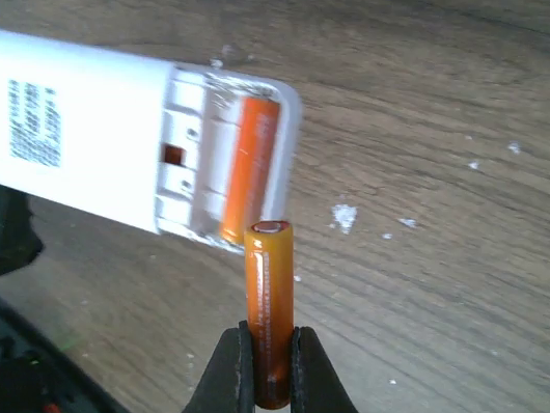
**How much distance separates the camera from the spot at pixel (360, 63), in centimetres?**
27

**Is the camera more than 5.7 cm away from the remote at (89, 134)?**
yes

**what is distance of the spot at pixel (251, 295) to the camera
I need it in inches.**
3

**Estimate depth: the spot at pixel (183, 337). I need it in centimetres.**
35

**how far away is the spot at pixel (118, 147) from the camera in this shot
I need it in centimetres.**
13

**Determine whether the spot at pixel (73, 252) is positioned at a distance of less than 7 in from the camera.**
no

